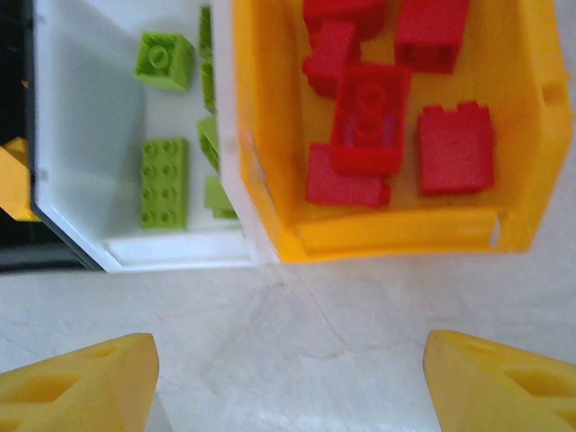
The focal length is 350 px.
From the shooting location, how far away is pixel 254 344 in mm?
233

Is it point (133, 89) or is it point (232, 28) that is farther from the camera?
point (133, 89)

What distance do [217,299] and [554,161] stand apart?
0.656 ft

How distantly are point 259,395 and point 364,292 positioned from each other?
9.8 centimetres

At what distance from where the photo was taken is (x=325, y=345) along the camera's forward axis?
0.716 feet

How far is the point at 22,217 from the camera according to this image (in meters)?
0.219

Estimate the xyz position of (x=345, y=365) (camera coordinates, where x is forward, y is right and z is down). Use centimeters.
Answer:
(21.4, 3.7, 9.0)

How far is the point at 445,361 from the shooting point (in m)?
0.082

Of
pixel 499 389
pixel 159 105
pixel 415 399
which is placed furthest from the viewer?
pixel 159 105

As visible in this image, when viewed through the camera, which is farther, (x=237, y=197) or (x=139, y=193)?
(x=139, y=193)

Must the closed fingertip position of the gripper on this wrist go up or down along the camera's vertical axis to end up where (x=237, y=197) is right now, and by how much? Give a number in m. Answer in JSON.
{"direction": "up", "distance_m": 0.044}

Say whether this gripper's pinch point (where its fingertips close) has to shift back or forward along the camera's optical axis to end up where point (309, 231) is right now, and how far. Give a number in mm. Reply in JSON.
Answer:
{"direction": "forward", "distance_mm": 83}

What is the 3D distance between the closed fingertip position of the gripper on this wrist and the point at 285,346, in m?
0.142

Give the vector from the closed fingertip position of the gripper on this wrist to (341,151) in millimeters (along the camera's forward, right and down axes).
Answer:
(67, 25, -65)

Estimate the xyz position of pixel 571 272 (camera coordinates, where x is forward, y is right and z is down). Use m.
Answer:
(0.180, 0.148, 0.028)

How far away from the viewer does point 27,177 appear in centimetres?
19.6

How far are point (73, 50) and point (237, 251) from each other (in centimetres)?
15.4

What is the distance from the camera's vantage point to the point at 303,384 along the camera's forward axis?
0.221m

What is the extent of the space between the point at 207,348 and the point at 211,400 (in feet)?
0.116

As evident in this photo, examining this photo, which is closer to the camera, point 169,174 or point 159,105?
point 169,174

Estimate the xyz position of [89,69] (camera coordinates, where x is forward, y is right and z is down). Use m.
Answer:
(0.217, -0.121, -0.092)

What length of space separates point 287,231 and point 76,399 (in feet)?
0.400

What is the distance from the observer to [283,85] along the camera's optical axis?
19.1 centimetres

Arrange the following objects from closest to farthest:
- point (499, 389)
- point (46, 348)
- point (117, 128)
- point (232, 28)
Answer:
1. point (499, 389)
2. point (232, 28)
3. point (117, 128)
4. point (46, 348)

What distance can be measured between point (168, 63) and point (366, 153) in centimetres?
15.7

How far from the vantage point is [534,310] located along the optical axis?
0.606ft

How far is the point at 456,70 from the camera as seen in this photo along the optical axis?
0.648 feet
